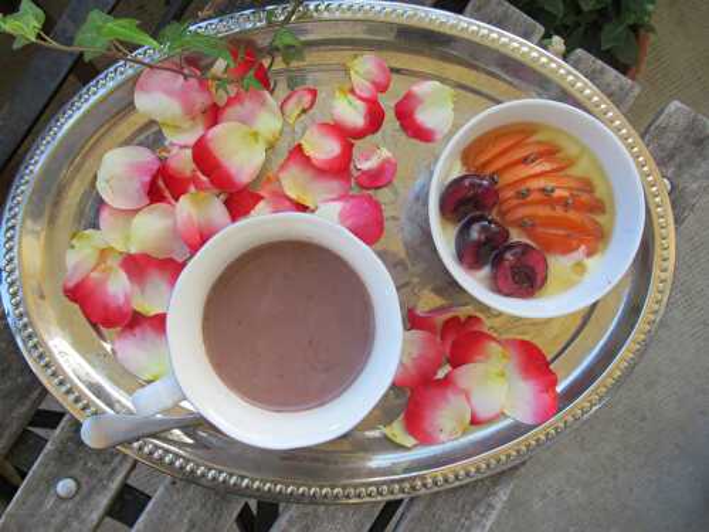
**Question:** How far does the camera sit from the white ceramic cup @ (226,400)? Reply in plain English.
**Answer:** Seen from the camera, the white ceramic cup @ (226,400) lies at a depth of 499 mm.

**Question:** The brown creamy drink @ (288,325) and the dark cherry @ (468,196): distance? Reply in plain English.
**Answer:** The straight-line distance between the brown creamy drink @ (288,325) and the dark cherry @ (468,196) is 103 mm.

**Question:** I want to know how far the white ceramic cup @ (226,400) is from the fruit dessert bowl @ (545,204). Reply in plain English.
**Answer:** The segment joining the white ceramic cup @ (226,400) and the fruit dessert bowl @ (545,204) has a length of 174 mm.

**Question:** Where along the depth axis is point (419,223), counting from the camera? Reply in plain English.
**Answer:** The distance from the camera to point (419,223) is 545 mm.

